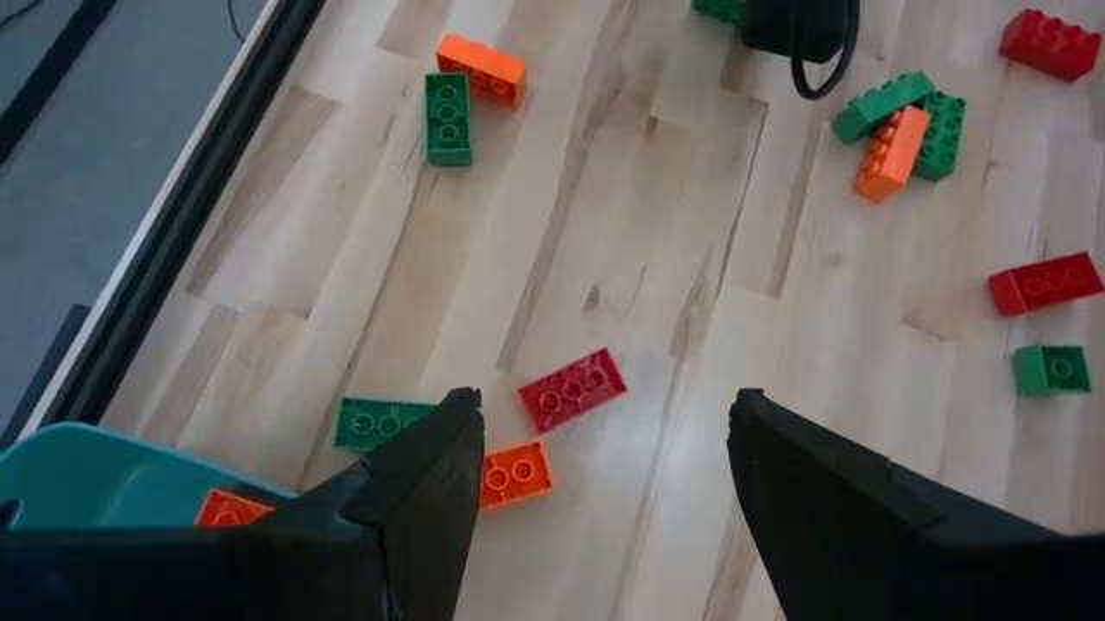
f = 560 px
In the real world, how wide is the red block at (584, 385)?
Answer:
3.0 cm
I'm about to grab the orange block at (496, 69). How wide is it?
Answer:
3.2 cm
How long is the red block at (584, 385) in reality?
Answer:
6.1 cm
What's the physical length of the orange block at (496, 69)?
Answer:
6.7 cm
Looking at this photo, what's the depth of the green block at (869, 111)?
Answer:
40.5 cm
What's the camera depth reading for the orange block at (496, 69)?
Answer:
39.8 cm
